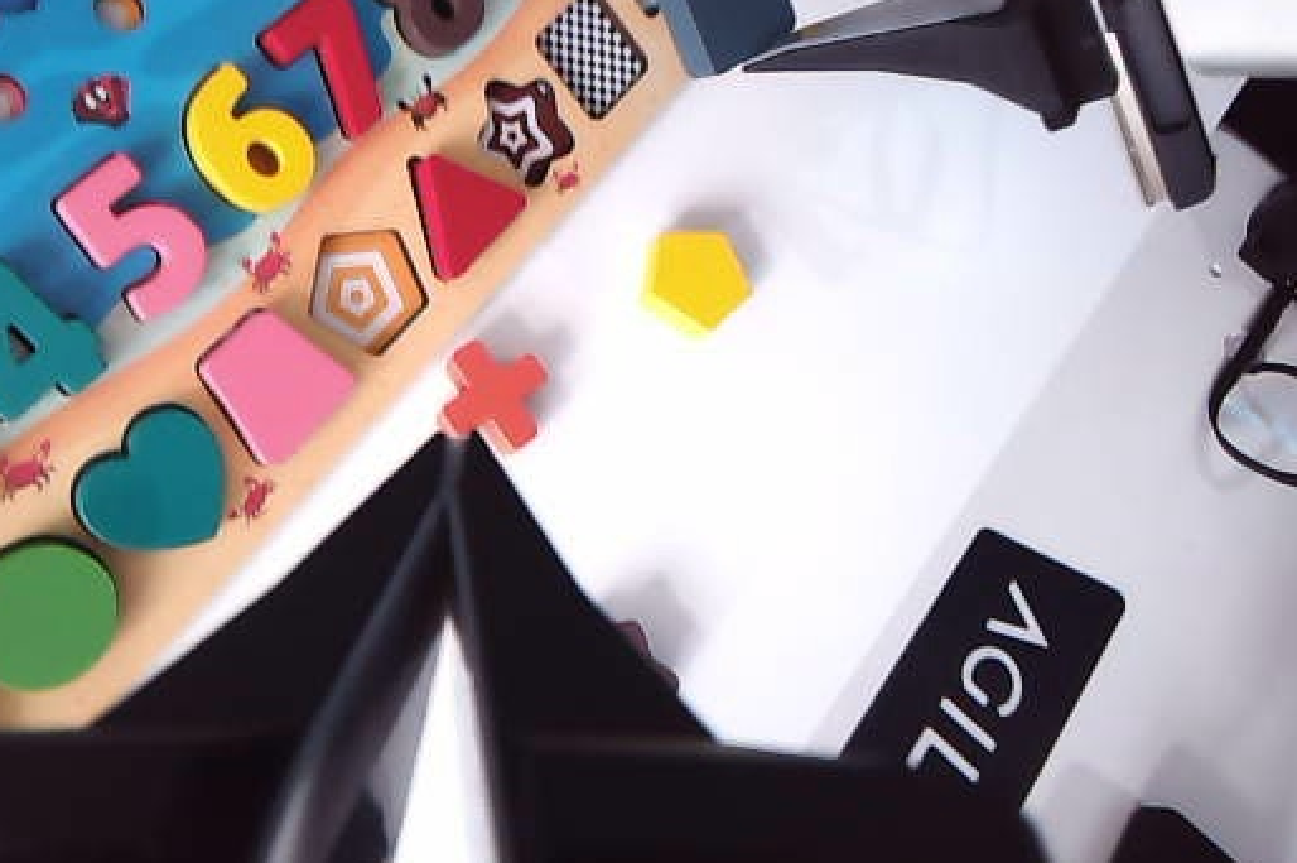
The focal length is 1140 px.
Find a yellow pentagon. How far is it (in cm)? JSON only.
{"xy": [700, 286], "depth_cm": 35.8}
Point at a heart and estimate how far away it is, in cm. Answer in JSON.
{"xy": [155, 493], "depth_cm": 28.4}
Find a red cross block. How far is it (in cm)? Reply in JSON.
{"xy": [490, 405], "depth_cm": 32.6}
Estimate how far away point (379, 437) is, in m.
0.323
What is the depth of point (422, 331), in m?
0.331
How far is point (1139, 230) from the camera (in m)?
0.440
